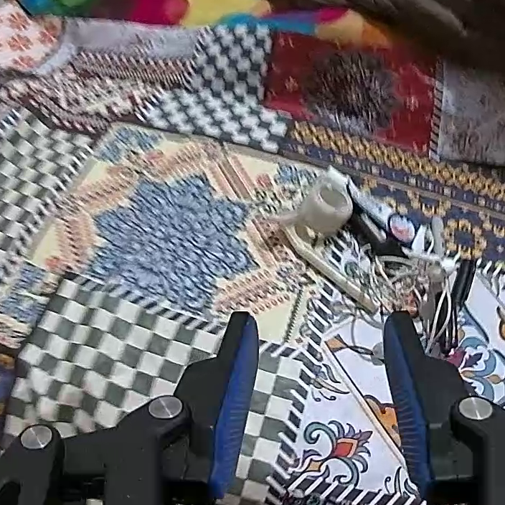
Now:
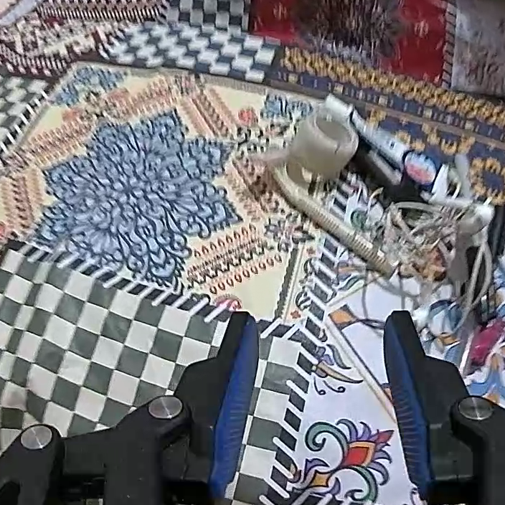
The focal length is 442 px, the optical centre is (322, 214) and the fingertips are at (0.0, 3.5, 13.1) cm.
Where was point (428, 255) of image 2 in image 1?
[404, 298]
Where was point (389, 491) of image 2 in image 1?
[367, 478]
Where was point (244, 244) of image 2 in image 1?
[260, 285]
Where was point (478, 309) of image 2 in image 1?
[442, 341]
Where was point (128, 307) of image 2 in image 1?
[168, 330]
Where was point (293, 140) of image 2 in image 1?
[301, 204]
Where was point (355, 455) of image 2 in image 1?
[342, 449]
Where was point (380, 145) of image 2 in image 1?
[370, 210]
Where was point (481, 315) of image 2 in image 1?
[445, 345]
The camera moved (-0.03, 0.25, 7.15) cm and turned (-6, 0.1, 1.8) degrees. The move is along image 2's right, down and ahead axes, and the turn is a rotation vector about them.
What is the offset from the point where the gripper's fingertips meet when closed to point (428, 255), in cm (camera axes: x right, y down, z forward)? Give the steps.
Same point in image 1: (404, 298)
Lens distortion: small
Corrected for the turn = (404, 298) rotated by (6, -0.1, -1.8) degrees = (404, 248)
Parallax in x = 404 - 428 = -24 px
Pixels from centre = 404 - 322 = 82 px
Depth = (focal length * move right - pixels from centre * move ahead) / parallax = (442 * (-0.03) - 82 * 7.15) / (-24) = (-13.26 - 586.3) / (-24) = -599.56 / (-24) = 25.0 cm
Right of the camera = (x - centre x) * depth / focal length = (428 - 322) * 25.0 / 442 = 6.0 cm
Down from the camera = (y - centre y) * depth / focal length = (255 - 214) * 25.0 / 442 = 2.3 cm
From the fingertips = (right, down, depth) - fingertips = (6.0, 2.3, 25.0) - (0.0, 3.5, 13.1) = (6.0, -1.2, 11.9) cm
Is that point where the fingertips would close? no
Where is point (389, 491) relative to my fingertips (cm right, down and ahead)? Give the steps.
Same point in image 1: (367, 478)
Lens distortion: large, but it mostly cancels out here
Corrected for the turn = (367, 478) rotated by (6, -0.1, -1.8) degrees = (371, 417)
Parallax in y = 417 - 491 = -74 px
Pixels from centre = 417 - 214 = 203 px
Depth = (focal length * move down - pixels from centre * move ahead) / parallax = (442 * 0.25 - 203 * 7.15) / (-74) = (110.5 - 1451.45) / (-74) = -1340.95 / (-74) = 18.1 cm
Right of the camera ≈ 3.2 cm
Down from the camera ≈ 13.4 cm
From the fingertips = (right, down, depth) - fingertips = (3.2, 13.4, 18.1) - (0.0, 3.5, 13.1) = (3.2, 9.9, 5.0) cm
Is that point where the fingertips would close? no
